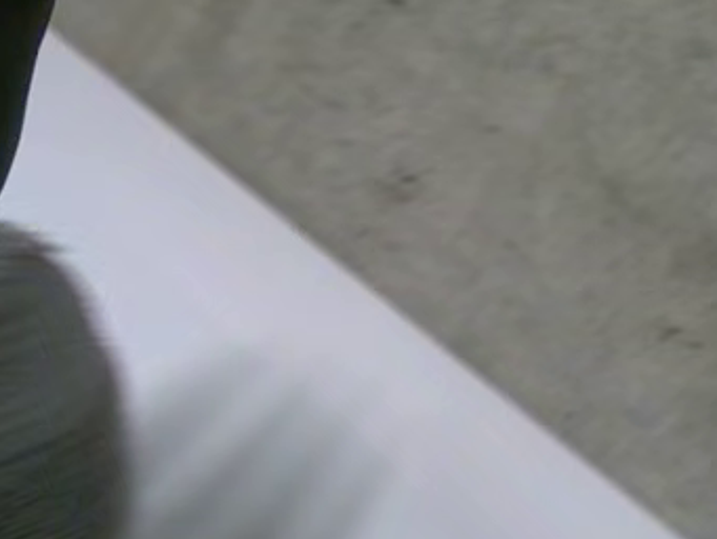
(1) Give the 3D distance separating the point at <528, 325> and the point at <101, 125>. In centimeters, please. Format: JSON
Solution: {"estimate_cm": 31.0}
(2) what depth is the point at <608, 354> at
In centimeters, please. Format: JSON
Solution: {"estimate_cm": 54.4}
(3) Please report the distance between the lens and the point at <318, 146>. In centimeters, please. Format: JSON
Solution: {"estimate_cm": 57.0}
